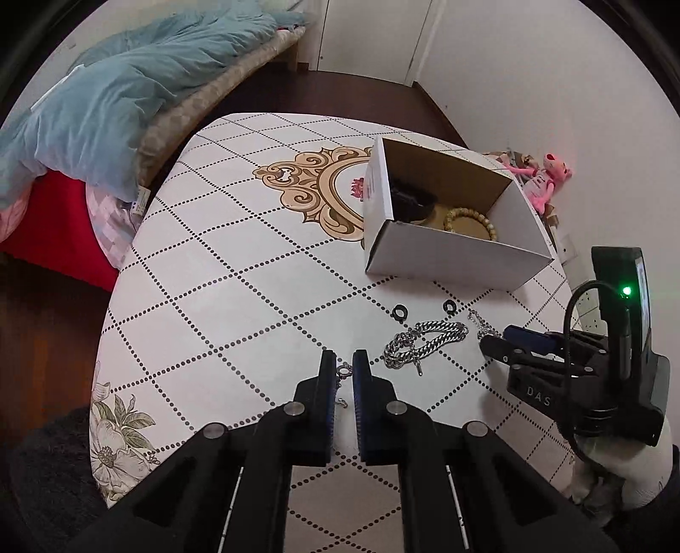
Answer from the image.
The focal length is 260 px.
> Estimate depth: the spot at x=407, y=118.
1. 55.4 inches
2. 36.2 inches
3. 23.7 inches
1
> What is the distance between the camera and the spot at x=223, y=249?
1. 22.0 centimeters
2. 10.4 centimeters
1
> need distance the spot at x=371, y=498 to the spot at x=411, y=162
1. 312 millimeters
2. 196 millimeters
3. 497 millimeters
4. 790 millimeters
1
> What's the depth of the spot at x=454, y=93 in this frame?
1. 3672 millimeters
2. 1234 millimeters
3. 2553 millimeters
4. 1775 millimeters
2
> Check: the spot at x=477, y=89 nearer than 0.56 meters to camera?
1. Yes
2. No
2
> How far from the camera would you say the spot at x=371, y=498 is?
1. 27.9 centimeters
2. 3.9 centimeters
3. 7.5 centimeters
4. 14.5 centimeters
4
